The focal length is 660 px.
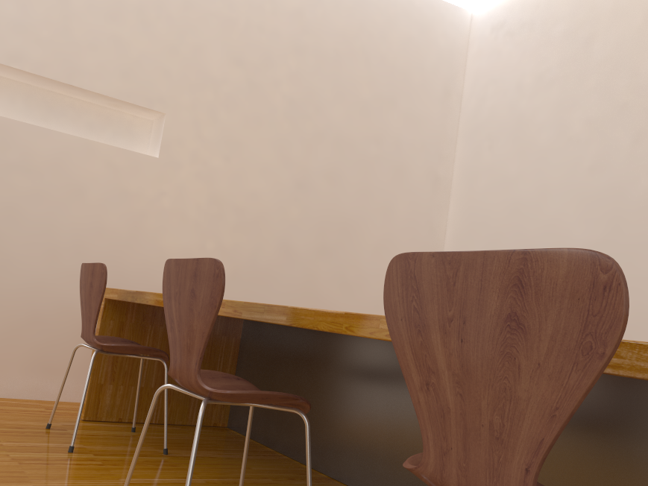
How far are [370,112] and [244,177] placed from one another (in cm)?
110

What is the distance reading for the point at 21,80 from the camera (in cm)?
351

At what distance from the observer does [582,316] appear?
71 centimetres

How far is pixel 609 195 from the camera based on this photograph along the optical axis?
3.85 m

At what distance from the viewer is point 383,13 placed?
4652 mm

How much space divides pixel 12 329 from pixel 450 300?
299 cm

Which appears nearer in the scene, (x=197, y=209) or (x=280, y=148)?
(x=197, y=209)

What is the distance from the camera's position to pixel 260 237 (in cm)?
406

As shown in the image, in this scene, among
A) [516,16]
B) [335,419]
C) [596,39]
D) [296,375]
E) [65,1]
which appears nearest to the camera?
[335,419]

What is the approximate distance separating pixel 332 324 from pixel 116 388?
1917 mm

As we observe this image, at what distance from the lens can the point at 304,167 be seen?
426cm

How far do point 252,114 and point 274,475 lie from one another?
232cm

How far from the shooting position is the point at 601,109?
13.1 ft

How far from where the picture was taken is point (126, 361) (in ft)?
10.1

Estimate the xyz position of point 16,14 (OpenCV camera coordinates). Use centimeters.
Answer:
(-156, -116, 333)

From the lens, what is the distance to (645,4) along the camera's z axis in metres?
3.90

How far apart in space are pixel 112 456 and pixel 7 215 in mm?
1522

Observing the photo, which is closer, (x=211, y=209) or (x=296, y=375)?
(x=296, y=375)

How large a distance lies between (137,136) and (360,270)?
5.52 feet

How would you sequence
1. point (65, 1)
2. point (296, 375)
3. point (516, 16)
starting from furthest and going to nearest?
point (516, 16)
point (65, 1)
point (296, 375)

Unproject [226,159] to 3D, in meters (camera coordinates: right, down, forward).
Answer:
(-0.59, -0.50, 3.95)

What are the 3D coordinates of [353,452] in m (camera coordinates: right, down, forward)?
(0.11, 0.78, 2.47)
